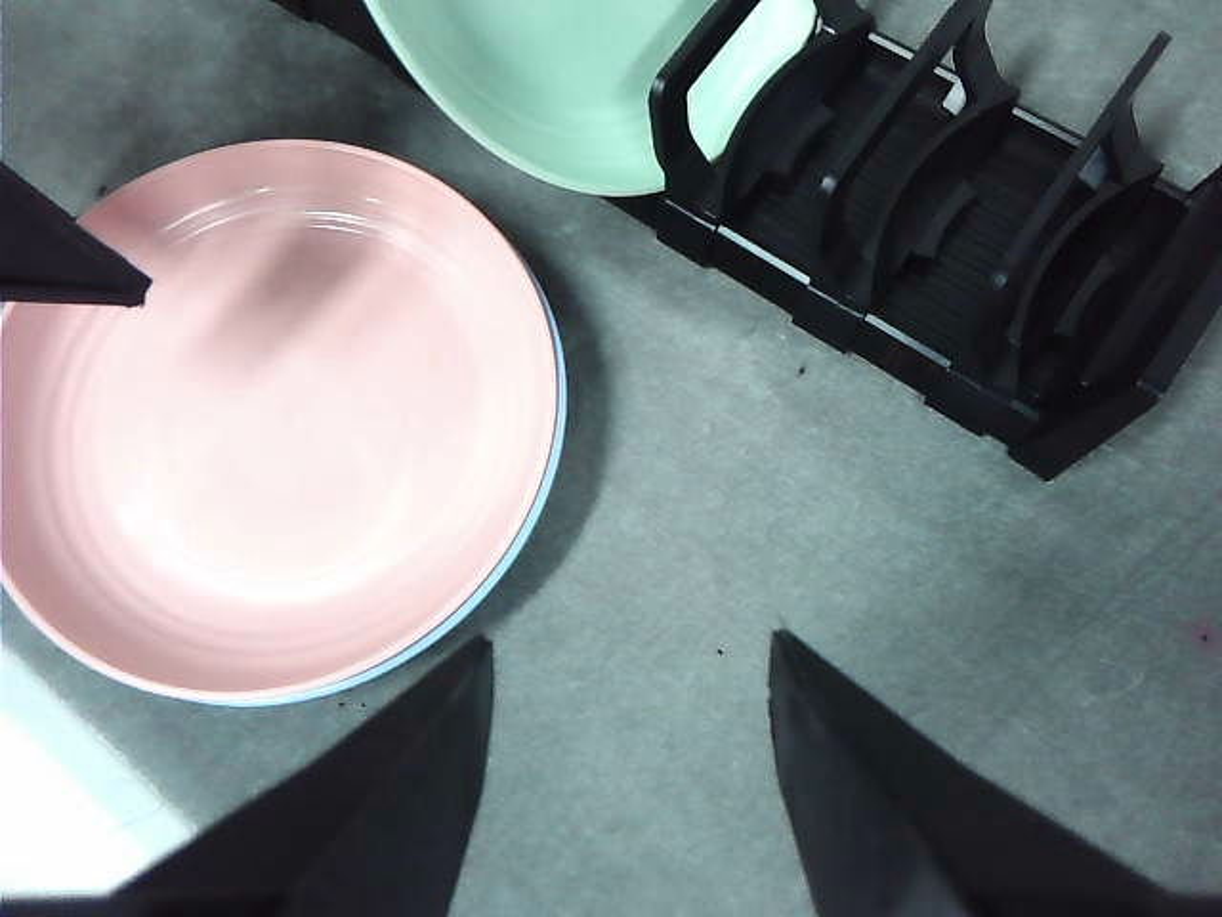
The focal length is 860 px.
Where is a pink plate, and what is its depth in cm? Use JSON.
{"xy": [268, 421], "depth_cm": 32.3}
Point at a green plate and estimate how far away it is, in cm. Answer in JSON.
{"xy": [554, 77], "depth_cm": 30.3}
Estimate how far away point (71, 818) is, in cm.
29.4
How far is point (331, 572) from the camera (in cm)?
30.4
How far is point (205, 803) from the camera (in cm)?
29.2
